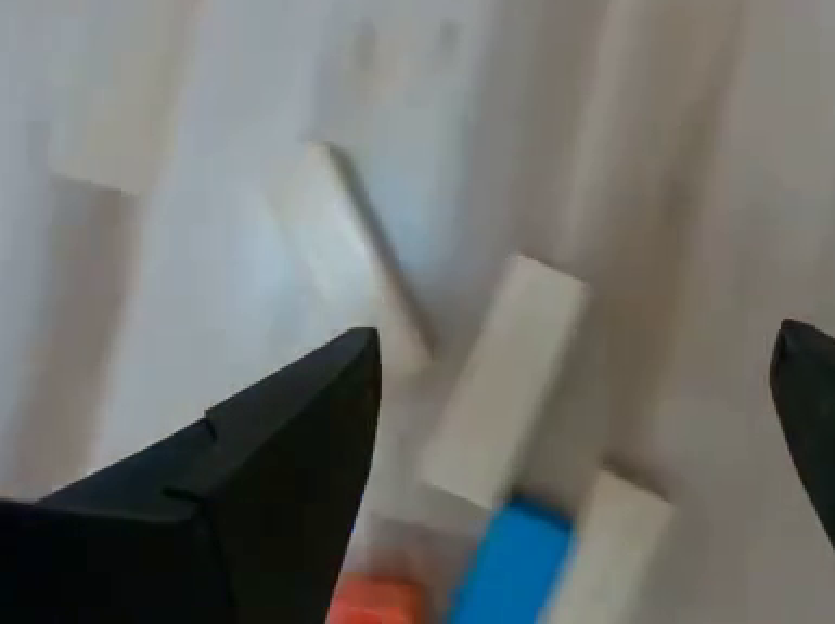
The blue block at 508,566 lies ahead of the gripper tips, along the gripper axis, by 7 cm.
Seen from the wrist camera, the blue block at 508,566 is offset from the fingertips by 1 cm to the left.
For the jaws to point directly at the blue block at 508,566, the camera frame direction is down.
